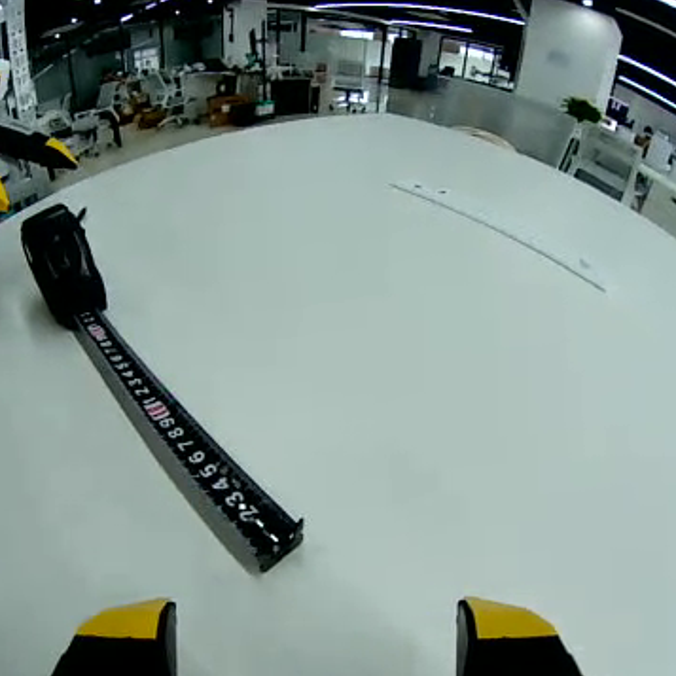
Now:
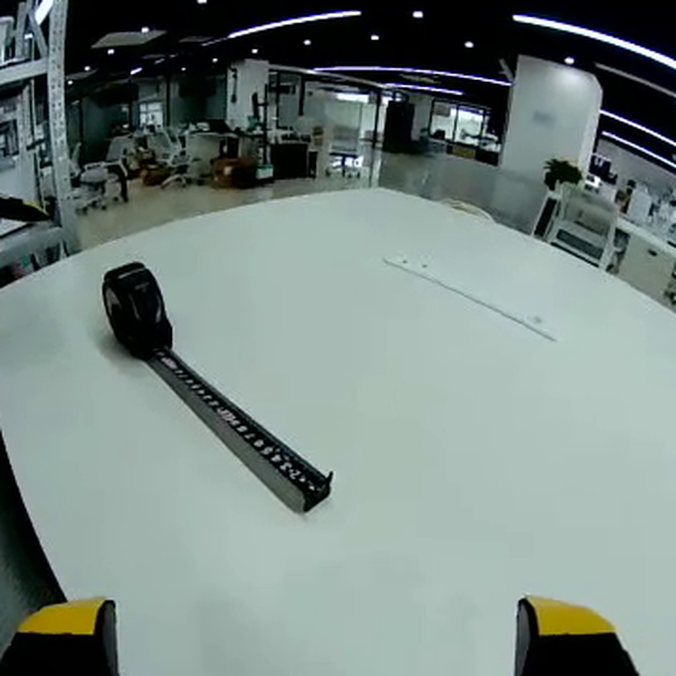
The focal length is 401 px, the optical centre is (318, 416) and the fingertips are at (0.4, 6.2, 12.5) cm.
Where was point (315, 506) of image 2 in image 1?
[276, 564]
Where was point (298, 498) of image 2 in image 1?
[252, 555]
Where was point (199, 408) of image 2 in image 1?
[124, 399]
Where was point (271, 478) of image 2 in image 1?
[216, 520]
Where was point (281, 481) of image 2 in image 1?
[228, 528]
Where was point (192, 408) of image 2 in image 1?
[117, 396]
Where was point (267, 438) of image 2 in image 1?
[211, 449]
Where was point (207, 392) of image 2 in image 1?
[136, 374]
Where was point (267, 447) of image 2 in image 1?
[209, 465]
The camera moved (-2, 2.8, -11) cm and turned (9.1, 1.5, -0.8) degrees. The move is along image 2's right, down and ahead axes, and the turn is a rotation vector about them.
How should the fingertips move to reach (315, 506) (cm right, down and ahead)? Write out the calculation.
Same point in image 1: (276, 564)
Lens distortion: small
Corrected for the turn = (276, 564) rotated by (-9.1, -1.5, 0.8) degrees = (259, 641)
Disparity in y = 641 - 506 = 135 px
Pixels from centre = 641 - 416 = 225 px
Depth = (focal length * move down - pixels from centre * move ahead) / disparity = (401 * 2.8 - 225 * (-11)) / 135 = (1122.8 - (-2475)) / 135 = 3597.8 / 135 = 26.7 cm
Right of the camera = (x - centre x) * depth / focal length = (315 - 318) * 26.7 / 401 = -0.2 cm
Down from the camera = (y - centre y) * depth / focal length = (506 - 416) * 26.7 / 401 = 6.0 cm
From the fingertips = (right, down, depth) - fingertips = (-0.2, 6.0, 26.7) - (0.4, 6.2, 12.5) = (-0.6, -0.2, 14.2) cm
Between the fingers? no
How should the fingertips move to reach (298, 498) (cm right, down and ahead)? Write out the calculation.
Same point in image 1: (252, 555)
Lens distortion: small
Corrected for the turn = (252, 555) rotated by (-9.1, -1.5, 0.8) degrees = (233, 631)
Disparity in y = 631 - 498 = 133 px
Pixels from centre = 631 - 416 = 215 px
Depth = (focal length * move down - pixels from centre * move ahead) / disparity = (401 * 2.8 - 215 * (-11)) / 133 = (1122.8 - (-2365)) / 133 = 3487.8 / 133 = 26.2 cm
Right of the camera: about -1.4 cm
Down from the camera: about 5.5 cm
From the fingertips = (right, down, depth) - fingertips = (-1.4, 5.5, 26.2) - (0.4, 6.2, 12.5) = (-1.8, -0.7, 13.7) cm
Between the fingers? no
